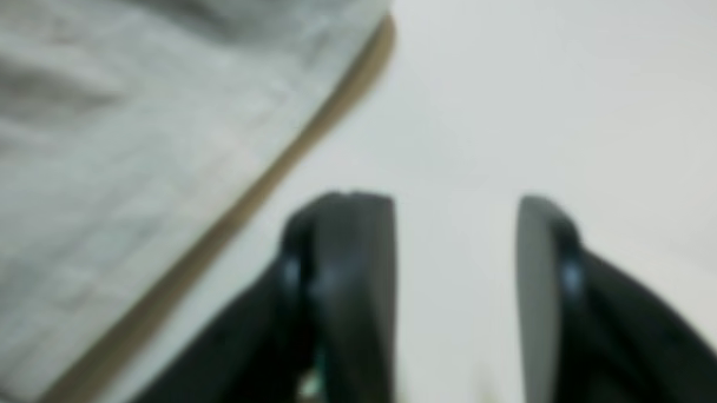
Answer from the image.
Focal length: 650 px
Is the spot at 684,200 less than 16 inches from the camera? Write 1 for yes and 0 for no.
1

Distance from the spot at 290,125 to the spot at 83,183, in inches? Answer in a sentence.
The direct distance between the spot at 83,183 and the spot at 290,125 works out to 2.0 inches.

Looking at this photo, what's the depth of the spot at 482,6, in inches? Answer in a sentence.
Seen from the camera, the spot at 482,6 lies at a depth of 6.8 inches.

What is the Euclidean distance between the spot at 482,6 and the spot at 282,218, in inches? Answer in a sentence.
The direct distance between the spot at 482,6 and the spot at 282,218 works out to 3.0 inches.

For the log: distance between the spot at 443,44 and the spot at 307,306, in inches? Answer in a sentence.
Between the spot at 443,44 and the spot at 307,306, the distance is 4.0 inches.

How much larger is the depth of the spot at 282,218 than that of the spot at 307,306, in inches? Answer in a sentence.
Relative to the spot at 307,306, the spot at 282,218 is further back by 3.0 inches.

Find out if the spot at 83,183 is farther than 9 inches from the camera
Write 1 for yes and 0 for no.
0

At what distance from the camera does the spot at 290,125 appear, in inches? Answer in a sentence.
Measured from the camera, the spot at 290,125 is 6.6 inches away.

